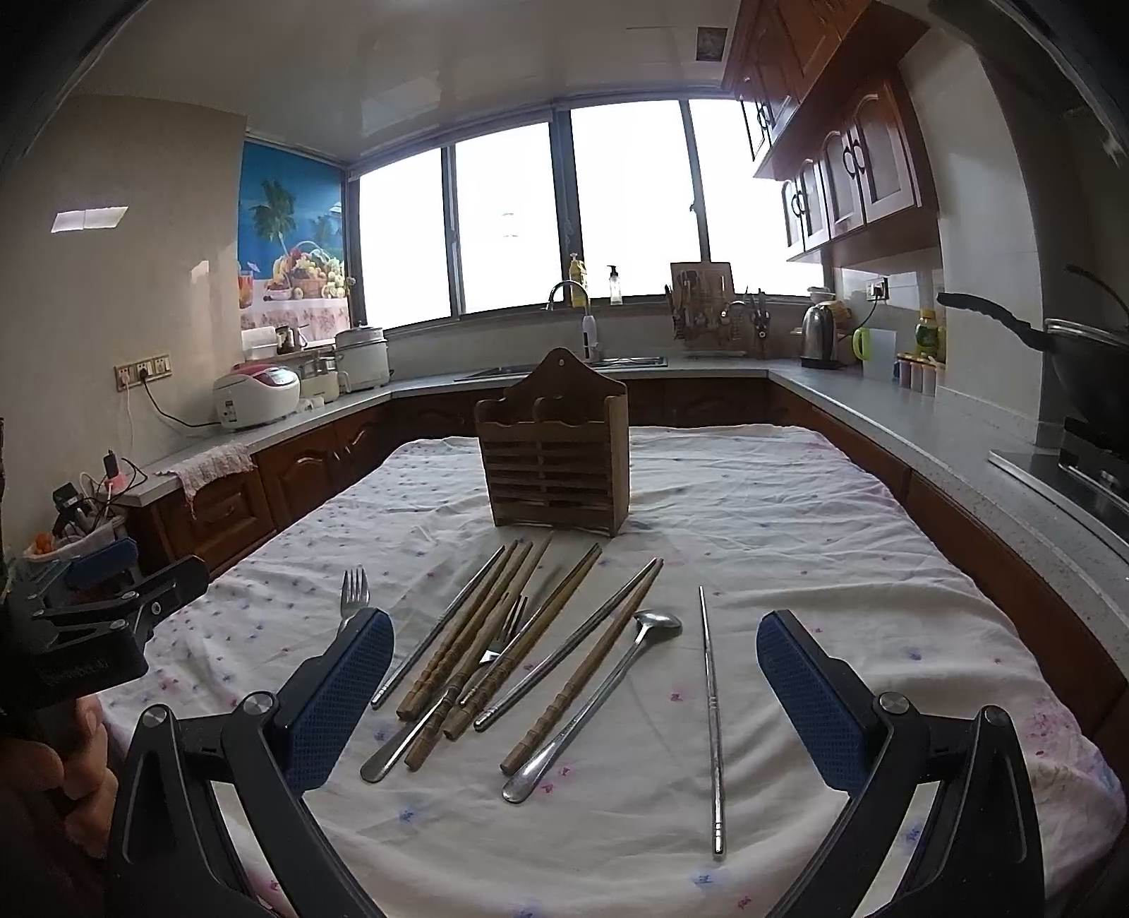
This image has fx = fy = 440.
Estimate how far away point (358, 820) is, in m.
0.151
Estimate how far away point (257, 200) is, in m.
1.341
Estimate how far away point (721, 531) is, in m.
0.419
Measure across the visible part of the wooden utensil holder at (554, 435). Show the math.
True size ≈ 19.1 cm
Edge pixels: (551, 351), (551, 525)
Size in the image = 525 − 351 = 174 px
